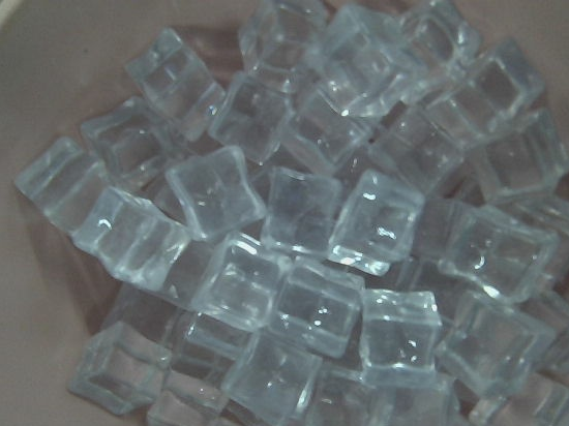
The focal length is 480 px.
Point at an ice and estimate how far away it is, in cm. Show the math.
Pixel: (175, 82)
Edge pixels: (147, 52), (211, 119)
Size in pixels = sqrt((211 - 147)^2 + (119 - 52)^2) = 93 px
Actual size: about 2.7 cm
Depth = focal length * actual size / size in pixels = 480 * 2.7 / 93 = 13.9 cm
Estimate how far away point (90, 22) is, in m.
0.125
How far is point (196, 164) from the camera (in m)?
0.147
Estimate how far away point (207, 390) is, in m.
0.155
